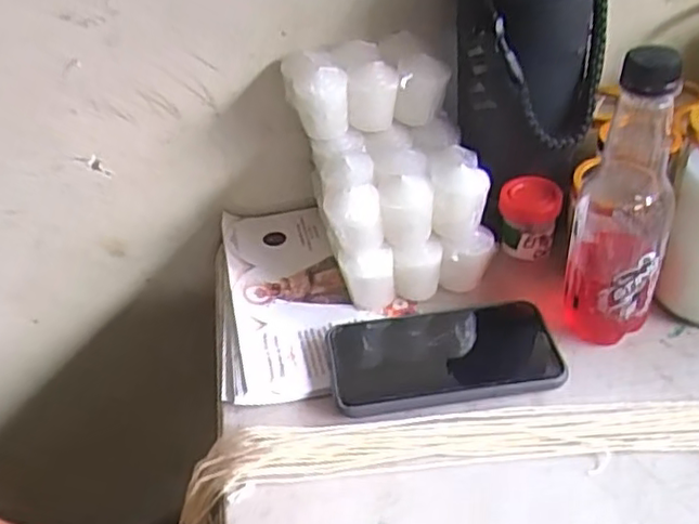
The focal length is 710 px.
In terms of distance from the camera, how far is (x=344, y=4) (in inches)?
25.69

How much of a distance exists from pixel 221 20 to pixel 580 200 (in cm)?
30.3

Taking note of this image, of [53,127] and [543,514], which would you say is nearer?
[543,514]

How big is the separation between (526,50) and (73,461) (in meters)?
0.65

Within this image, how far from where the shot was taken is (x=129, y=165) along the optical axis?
23.98 inches

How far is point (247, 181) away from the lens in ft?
2.08

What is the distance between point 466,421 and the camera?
448 mm

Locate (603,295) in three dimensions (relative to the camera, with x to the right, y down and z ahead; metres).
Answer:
(0.165, 0.022, 0.461)

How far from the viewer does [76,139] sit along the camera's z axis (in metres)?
0.59

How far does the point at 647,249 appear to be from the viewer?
435 mm

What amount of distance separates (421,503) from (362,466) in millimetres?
43

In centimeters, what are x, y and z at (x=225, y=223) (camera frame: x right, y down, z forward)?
(-11.1, -3.4, 63.4)

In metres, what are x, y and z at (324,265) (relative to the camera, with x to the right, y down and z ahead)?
(-0.021, 0.003, 0.588)

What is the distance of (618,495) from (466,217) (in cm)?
20.4

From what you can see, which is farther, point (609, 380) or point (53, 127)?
point (53, 127)

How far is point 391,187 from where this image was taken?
49.8cm

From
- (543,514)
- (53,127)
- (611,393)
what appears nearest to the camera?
(543,514)

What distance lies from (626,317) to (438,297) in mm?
141

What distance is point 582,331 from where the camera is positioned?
49.5 centimetres

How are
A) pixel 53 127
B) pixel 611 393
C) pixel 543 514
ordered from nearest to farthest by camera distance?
pixel 543 514, pixel 611 393, pixel 53 127

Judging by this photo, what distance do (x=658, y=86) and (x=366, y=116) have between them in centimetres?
22.3

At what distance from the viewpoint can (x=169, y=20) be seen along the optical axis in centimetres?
54.4
